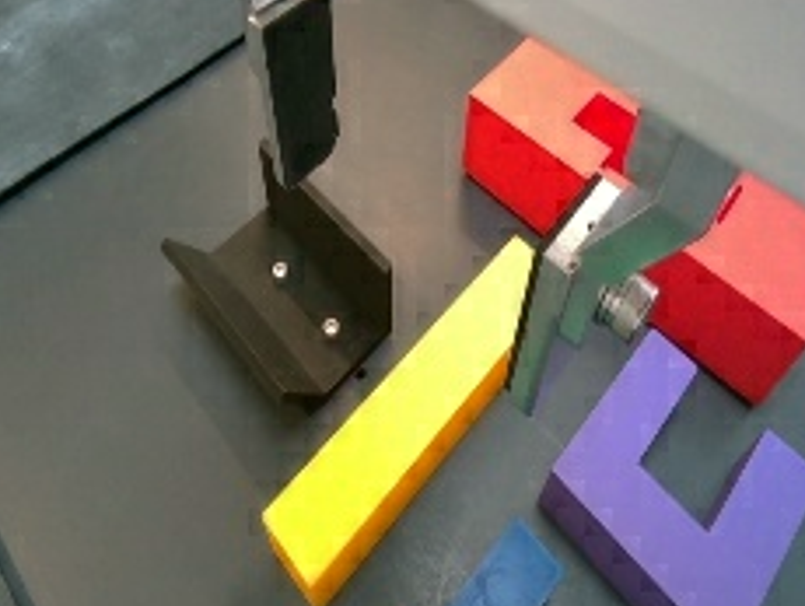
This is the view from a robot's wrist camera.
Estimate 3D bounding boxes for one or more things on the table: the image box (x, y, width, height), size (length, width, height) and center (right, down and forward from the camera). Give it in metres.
1. black metal bracket: [161, 144, 231, 266], [0.124, 0.087, 0.046], [-0.080, 0.000, 0.341] m

